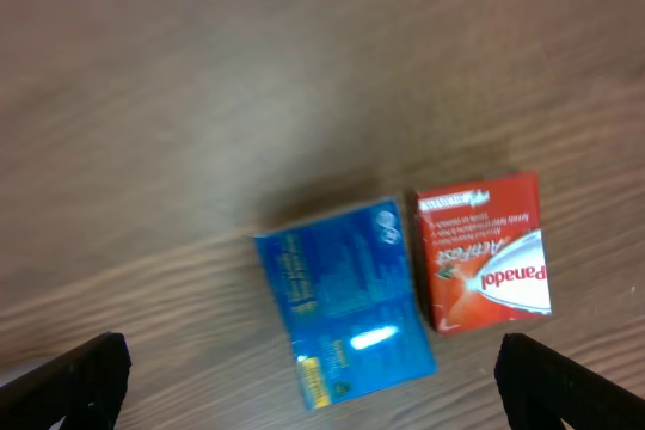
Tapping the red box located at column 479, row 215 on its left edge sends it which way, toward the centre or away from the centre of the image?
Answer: away from the centre
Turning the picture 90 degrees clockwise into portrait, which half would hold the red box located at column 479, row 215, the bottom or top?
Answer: bottom
